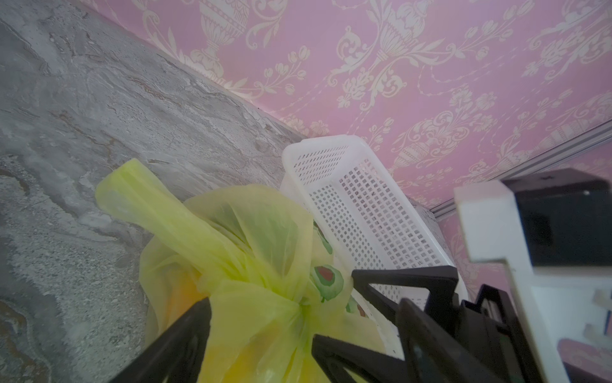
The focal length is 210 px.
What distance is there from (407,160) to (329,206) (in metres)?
0.34

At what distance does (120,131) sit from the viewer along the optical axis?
27.6 centimetres

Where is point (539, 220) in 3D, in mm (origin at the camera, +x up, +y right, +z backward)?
(-12, 91, -82)

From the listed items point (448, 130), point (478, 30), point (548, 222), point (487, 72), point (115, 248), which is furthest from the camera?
point (448, 130)

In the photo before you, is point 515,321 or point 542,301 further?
point 515,321

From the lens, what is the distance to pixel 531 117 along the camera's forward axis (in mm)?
541

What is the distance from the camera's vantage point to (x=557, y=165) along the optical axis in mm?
612

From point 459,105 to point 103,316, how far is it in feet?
2.29

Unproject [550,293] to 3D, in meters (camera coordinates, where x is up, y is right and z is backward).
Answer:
(-0.039, 0.099, -0.086)

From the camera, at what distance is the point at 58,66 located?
271mm

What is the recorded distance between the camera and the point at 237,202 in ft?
0.65

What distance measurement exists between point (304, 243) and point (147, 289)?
0.509 ft

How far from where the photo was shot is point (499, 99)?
0.50 meters

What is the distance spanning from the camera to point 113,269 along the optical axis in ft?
0.68

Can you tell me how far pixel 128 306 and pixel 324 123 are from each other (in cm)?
47.8

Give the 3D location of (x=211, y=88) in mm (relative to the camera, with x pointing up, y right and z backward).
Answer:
(181, -180, -419)

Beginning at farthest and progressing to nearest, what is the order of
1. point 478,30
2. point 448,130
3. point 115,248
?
point 448,130, point 478,30, point 115,248

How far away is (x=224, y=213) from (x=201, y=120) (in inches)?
9.33

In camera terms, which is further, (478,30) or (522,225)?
(478,30)

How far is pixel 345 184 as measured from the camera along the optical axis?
491mm

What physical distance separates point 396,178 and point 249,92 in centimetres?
51.0

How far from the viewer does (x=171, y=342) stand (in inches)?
2.77

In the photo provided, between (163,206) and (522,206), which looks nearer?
(522,206)
